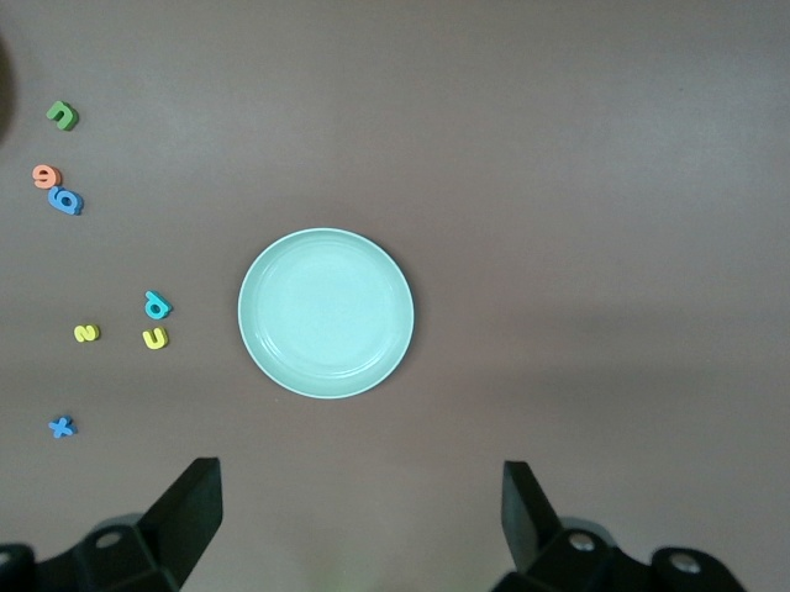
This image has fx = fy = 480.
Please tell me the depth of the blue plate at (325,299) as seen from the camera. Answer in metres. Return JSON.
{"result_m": 0.555}
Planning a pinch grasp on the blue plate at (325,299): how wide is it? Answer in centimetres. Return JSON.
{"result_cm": 19.8}
